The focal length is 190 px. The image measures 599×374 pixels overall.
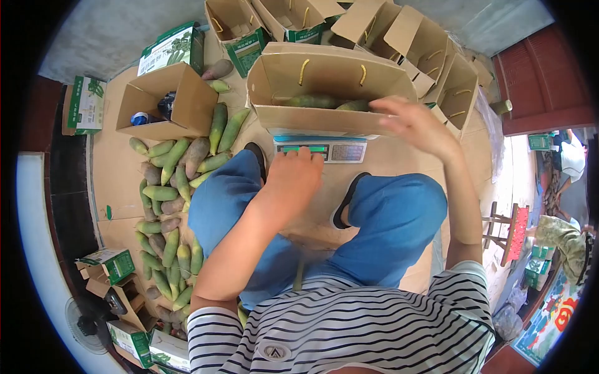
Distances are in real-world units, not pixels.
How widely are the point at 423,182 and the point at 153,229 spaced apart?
98.8 cm

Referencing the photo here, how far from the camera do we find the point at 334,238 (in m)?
0.760

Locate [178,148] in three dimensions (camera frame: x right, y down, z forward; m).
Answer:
(-0.510, -0.131, 0.608)

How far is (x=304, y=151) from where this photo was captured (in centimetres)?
29.5

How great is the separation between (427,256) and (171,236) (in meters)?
1.206

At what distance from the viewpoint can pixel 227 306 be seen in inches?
9.94

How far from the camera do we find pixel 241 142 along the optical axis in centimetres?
72.0

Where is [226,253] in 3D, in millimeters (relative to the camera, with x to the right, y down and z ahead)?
(-114, 96, 231)

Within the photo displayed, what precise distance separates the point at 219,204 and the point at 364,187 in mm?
405

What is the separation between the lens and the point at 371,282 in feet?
1.264

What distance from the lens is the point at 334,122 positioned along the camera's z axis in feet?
1.313

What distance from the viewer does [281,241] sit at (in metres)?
0.375

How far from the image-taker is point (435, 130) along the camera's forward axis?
0.217 meters

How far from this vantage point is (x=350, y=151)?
0.677m

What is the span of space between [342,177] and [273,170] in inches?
19.60

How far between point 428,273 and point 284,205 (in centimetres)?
95.0

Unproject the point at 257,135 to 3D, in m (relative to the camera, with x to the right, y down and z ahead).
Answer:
(-0.207, -0.188, 0.721)

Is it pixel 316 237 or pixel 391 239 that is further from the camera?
pixel 316 237

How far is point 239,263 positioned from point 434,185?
0.348 m
